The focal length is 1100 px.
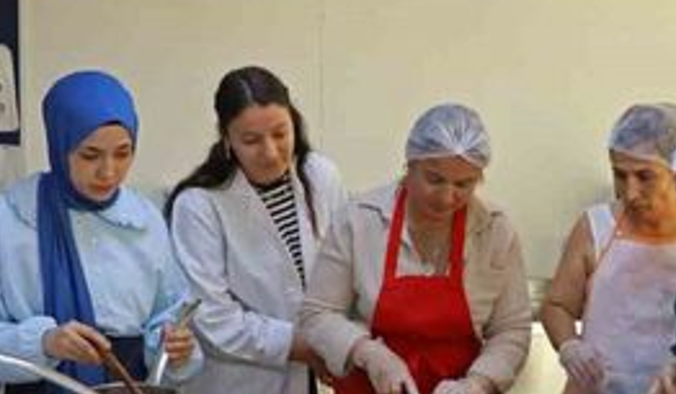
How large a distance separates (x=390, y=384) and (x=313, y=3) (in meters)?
1.96

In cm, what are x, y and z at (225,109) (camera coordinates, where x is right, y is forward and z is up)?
(-26, 270, 21)

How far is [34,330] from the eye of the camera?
2.04m

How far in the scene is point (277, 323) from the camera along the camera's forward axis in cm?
263

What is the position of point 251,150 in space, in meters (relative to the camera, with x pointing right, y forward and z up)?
(-0.20, 2.67, 0.11)

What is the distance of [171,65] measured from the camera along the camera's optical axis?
3761mm

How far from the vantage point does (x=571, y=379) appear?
94.2 inches

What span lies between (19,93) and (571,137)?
1.85 meters

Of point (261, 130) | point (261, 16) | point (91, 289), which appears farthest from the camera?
point (261, 16)

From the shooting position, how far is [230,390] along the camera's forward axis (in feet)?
8.95

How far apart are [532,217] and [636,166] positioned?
1493mm

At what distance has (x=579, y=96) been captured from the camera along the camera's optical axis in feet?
12.8

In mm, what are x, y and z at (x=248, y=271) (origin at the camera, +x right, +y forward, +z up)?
(-207, 2710, -179)

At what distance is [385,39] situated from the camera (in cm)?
382

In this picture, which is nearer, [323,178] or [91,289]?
[91,289]

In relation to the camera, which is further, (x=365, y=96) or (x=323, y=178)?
(x=365, y=96)

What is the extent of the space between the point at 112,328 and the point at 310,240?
698 millimetres

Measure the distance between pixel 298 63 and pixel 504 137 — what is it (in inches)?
29.9

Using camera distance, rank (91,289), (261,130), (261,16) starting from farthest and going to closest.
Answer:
1. (261,16)
2. (261,130)
3. (91,289)

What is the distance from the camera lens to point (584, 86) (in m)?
3.90

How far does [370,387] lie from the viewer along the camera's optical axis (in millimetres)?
2310

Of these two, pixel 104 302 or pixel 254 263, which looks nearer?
pixel 104 302

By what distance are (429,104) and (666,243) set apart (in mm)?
1546
